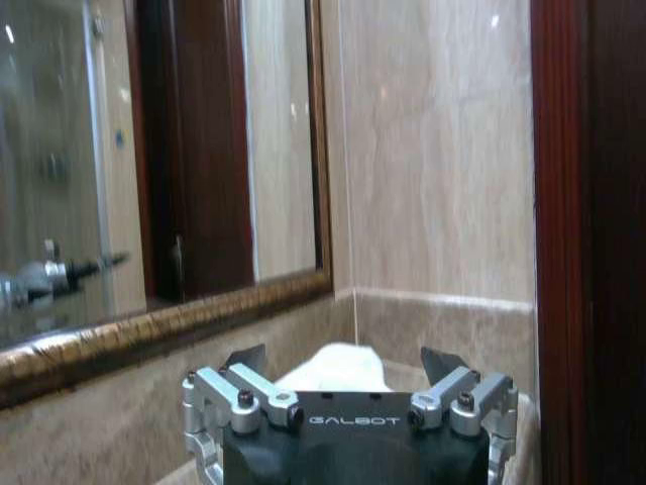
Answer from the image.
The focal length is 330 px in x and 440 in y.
Q1. Is the towel at column 339, row 369 less than 10 inches out from the lens? Yes or no?
A1. No

Q2. Is the point at column 364, row 338 nearer than 20 inches to the camera or not? Yes or no?
A2. No

Q3. How far away does the point at column 252, row 227 sit from the point where this was shot? (Unit: inches) Just the number.
A3. 38.5

Q4. Which sits closer to the camera, the point at column 607, row 215 or the point at column 335, row 423, in this frame?
A4. point at column 335, row 423

Q5. Distance of the point at column 209, row 155 from the lens? (Unit: inches) Just the number.
A5. 48.0

Q6. So how far away from us is the point at column 587, row 392 in this picture? (Unit: inches) Just the number.
A6. 20.0

